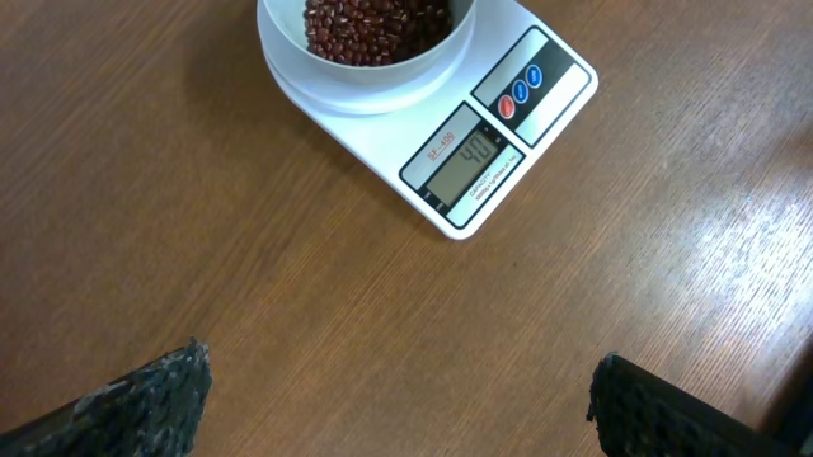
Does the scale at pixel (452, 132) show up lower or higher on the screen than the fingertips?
Higher
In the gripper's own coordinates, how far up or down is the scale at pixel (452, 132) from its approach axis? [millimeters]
10 mm up
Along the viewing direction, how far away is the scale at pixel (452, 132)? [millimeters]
273 mm
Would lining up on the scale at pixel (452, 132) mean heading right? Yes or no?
Yes
